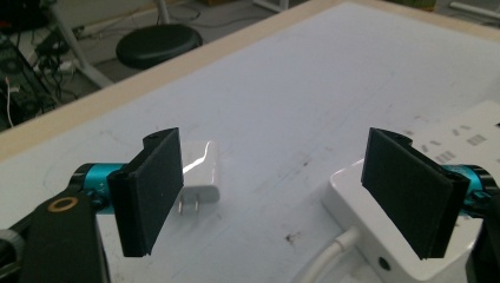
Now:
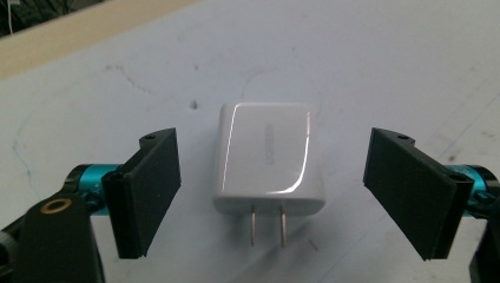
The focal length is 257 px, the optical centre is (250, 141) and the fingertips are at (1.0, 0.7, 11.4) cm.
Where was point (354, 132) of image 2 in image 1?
[249, 156]
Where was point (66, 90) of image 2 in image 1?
[75, 148]
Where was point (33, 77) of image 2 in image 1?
[53, 142]
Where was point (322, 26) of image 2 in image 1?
[236, 95]
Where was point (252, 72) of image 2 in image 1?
[191, 127]
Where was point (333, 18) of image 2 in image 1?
[243, 89]
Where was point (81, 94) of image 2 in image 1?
[85, 150]
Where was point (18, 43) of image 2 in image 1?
[42, 122]
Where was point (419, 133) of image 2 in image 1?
[287, 152]
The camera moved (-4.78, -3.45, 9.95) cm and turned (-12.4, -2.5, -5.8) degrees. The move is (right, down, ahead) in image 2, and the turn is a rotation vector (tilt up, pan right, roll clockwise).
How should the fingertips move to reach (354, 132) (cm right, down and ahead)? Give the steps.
In image 1: (249, 156)
Lens distortion: small
Without the rotation = (249, 156) rotated by (12.4, 2.5, 5.8) degrees = (262, 100)
Disparity in x = 262 - 354 = -92 px
Pixels from centre = 262 - 250 = 12 px
Depth = (focal length × move right - pixels from centre × move ahead) / disparity = (257 × (-4.78) - 12 × 9.95) / (-92) = (-1228.46 - 119.4) / (-92) = -1347.86 / (-92) = 14.7 cm
Right of the camera = (x - centre x) × depth / focal length = (354 - 250) × 14.7 / 257 = 5.9 cm
Down from the camera = (y - centre y) × depth / focal length = (132 - 141) × 14.7 / 257 = -0.5 cm
Offset = (right, down, depth) - fingertips = (5.9, -0.5, 14.7) - (1.0, 0.7, 11.4) = (4.9, -1.2, 3.3) cm
If I closed now, would that point be between the fingertips? no
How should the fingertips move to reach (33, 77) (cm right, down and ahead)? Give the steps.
In image 1: (53, 142)
Lens distortion: small
Without the rotation = (53, 142) rotated by (12.4, 2.5, 5.8) degrees = (68, 67)
Disparity in x = 68 - 33 = 35 px
Pixels from centre = 68 - 250 = -182 px
Depth = (focal length × move right - pixels from centre × move ahead) / disparity = (257 × (-4.78) - (-182) × 9.95) / 35 = (-1228.46 - (-1810.9)) / 35 = 582.44 / 35 = 16.6 cm
Right of the camera ≈ -14.2 cm
Down from the camera ≈ -4.2 cm
Offset = (right, down, depth) - fingertips = (-14.2, -4.2, 16.6) - (1.0, 0.7, 11.4) = (-15.2, -4.9, 5.2) cm
If I closed now, would that point be between the fingertips? no
